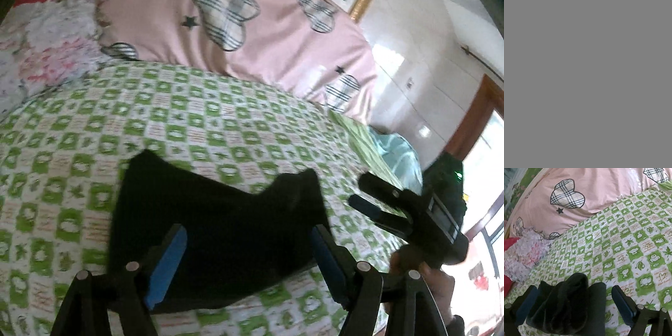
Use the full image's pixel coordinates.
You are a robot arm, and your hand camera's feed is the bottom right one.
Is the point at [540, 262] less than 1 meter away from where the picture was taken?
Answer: yes
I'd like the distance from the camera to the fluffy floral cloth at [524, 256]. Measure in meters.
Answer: 0.571 meters or so.
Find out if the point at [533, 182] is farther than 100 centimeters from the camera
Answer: no
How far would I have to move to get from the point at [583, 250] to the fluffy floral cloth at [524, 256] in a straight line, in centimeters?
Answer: Somewhere around 44.6 centimeters.
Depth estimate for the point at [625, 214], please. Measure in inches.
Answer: 14.9 inches from the camera.
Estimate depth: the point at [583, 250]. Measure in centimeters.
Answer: Approximately 41.1 centimeters.
